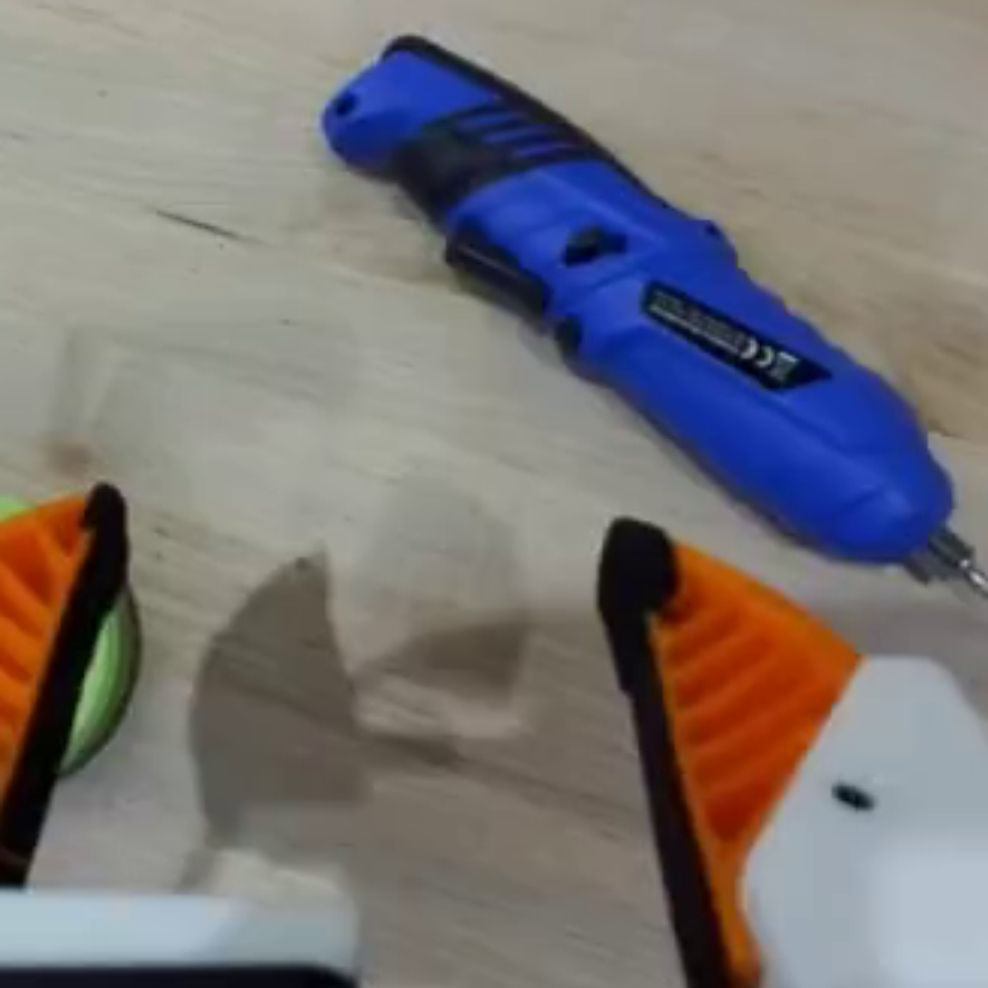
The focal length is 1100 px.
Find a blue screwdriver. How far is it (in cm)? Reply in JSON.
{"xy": [570, 242], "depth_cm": 29.8}
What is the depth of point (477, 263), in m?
0.316
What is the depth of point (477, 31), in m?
0.353
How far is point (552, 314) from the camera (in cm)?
30.3
